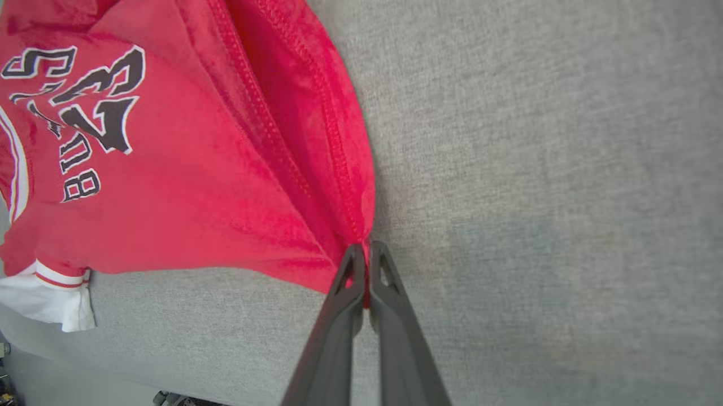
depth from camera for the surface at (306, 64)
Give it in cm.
Approximately 13.0 cm.
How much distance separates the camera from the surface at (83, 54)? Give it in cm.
17.6 cm.
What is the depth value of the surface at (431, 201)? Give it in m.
Looks like 0.125 m.
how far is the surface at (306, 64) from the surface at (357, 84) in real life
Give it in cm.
I get 2.6 cm.
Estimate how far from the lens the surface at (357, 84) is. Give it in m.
The depth is 0.138 m.
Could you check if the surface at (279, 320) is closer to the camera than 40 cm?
Yes.
